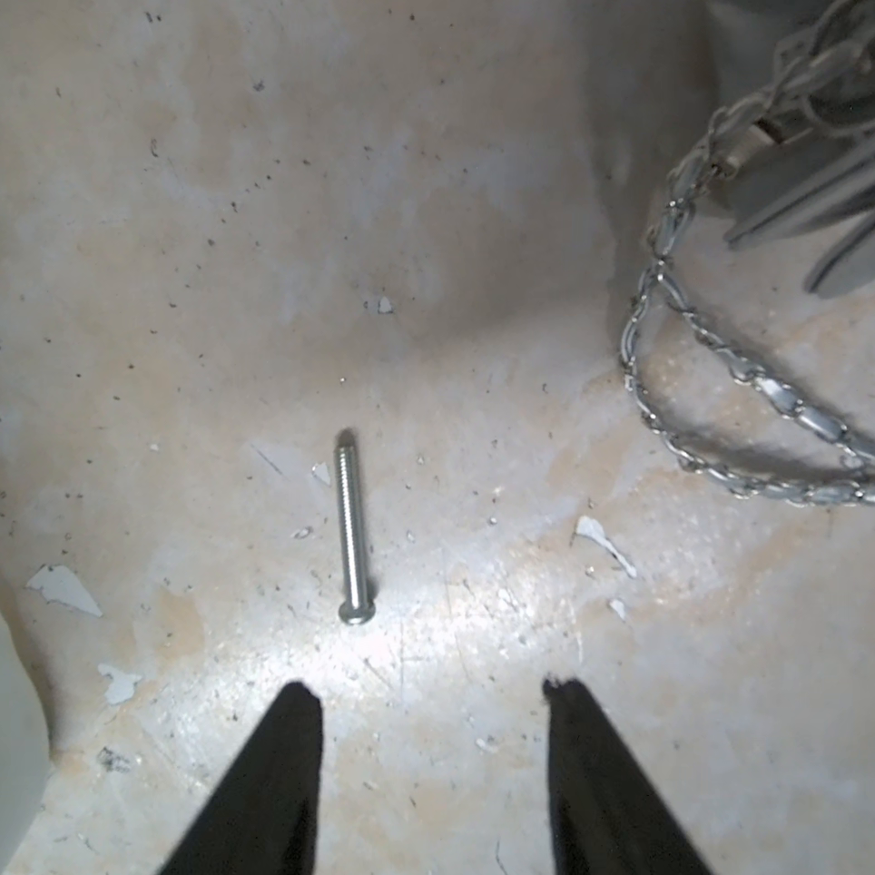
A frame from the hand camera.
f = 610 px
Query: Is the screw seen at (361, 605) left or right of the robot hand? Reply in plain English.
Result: Horizontally, the screw is offset from the gripper to the left.
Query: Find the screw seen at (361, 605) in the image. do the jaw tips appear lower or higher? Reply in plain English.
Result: The jaw tips are lower in the image.
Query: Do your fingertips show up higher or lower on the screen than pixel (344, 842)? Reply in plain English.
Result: The fingertips are higher in the photo.
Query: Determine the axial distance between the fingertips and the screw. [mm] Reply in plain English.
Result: The along-axis distance from the fingertips to the screw works out to 54 millimetres.
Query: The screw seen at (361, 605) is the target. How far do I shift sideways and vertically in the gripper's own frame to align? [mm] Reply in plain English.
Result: The alignment correction needed for the screw seen at (361, 605) in the gripper's own frame is 11 millimetres to the left and 33 millimetres down.
